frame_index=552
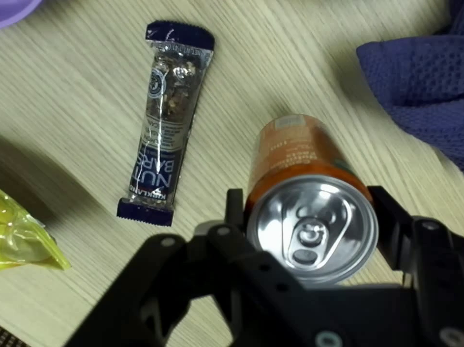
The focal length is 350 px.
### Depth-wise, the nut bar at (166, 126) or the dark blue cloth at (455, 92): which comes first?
the dark blue cloth

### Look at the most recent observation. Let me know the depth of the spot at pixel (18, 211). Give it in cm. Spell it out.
twenty-six centimetres

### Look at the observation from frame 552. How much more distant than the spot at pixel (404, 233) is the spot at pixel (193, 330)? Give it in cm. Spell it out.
twenty-four centimetres

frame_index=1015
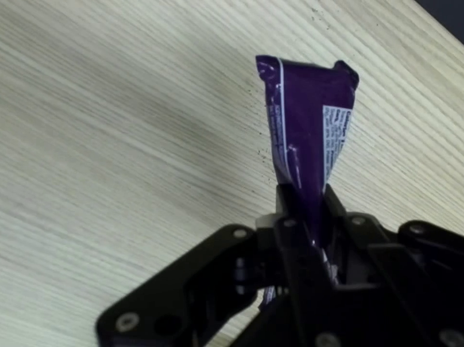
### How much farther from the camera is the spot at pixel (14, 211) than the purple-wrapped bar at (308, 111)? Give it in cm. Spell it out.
twelve centimetres

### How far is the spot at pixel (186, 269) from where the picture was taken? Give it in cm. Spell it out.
ten centimetres

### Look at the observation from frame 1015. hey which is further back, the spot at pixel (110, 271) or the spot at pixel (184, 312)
the spot at pixel (110, 271)

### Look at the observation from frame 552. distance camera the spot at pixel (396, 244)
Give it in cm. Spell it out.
thirteen centimetres

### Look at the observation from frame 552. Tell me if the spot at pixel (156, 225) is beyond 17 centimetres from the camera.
yep

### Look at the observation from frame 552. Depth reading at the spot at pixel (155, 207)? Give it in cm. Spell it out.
twenty-nine centimetres

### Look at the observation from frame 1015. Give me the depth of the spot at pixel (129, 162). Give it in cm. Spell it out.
twenty-six centimetres

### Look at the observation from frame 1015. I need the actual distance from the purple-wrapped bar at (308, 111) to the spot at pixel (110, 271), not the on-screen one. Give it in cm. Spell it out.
twenty-two centimetres

